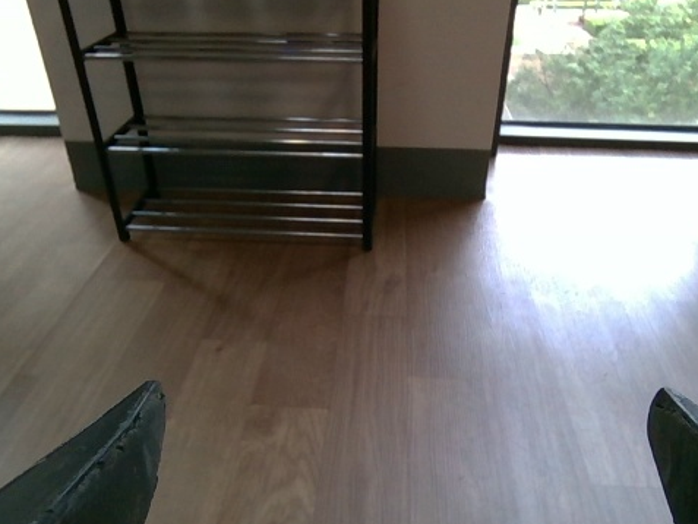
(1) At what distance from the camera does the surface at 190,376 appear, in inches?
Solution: 31.9 in
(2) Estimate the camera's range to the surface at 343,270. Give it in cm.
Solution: 103.1 cm
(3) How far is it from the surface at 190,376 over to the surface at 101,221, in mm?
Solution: 518 mm
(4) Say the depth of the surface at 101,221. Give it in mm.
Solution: 1177 mm
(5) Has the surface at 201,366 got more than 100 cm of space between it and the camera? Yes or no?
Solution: no
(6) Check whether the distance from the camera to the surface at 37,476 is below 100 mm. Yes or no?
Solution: yes
